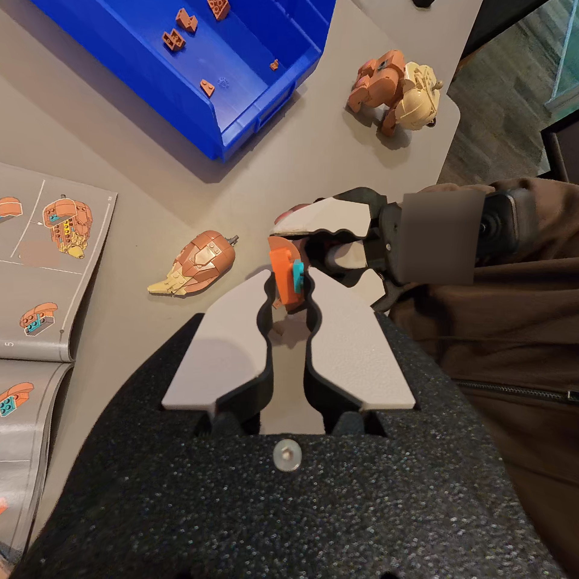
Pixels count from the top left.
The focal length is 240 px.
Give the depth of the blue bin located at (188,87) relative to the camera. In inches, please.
8.0
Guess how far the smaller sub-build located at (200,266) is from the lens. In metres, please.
0.260
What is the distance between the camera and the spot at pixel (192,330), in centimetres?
8.6
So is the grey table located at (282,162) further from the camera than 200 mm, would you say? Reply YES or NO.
YES
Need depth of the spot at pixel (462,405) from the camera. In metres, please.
0.063
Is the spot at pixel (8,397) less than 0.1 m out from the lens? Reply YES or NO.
NO
